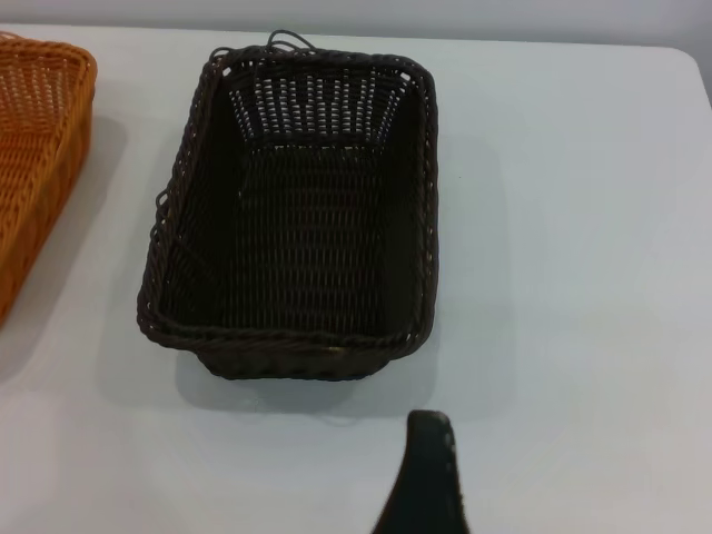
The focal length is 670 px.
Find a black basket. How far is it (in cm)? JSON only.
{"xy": [296, 213], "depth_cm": 60.7}
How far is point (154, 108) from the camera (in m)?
0.709
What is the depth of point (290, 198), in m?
0.617
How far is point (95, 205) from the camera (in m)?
0.633
